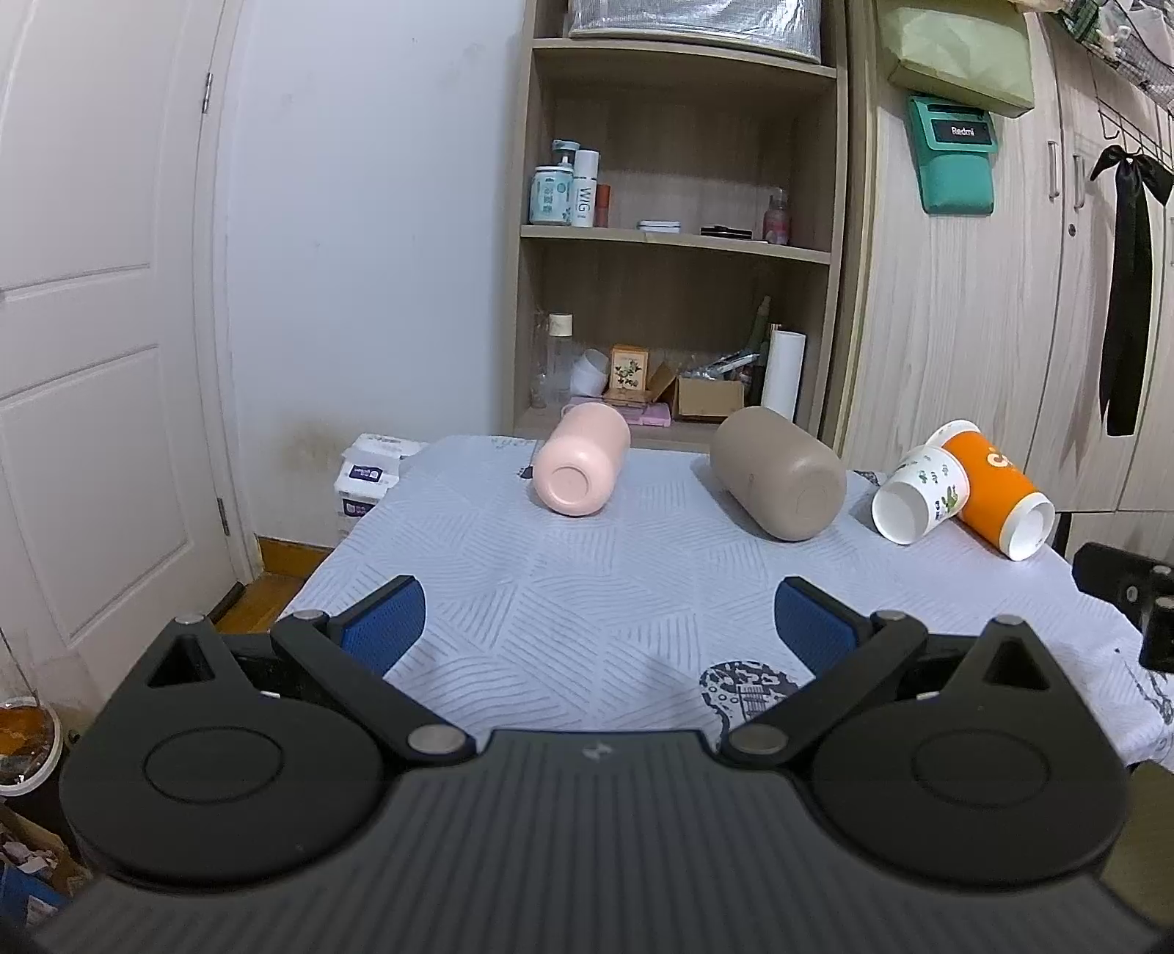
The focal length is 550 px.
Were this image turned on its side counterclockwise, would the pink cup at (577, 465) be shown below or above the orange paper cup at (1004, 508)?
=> Below.
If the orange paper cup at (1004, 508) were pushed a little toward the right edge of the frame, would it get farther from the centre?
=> Yes.
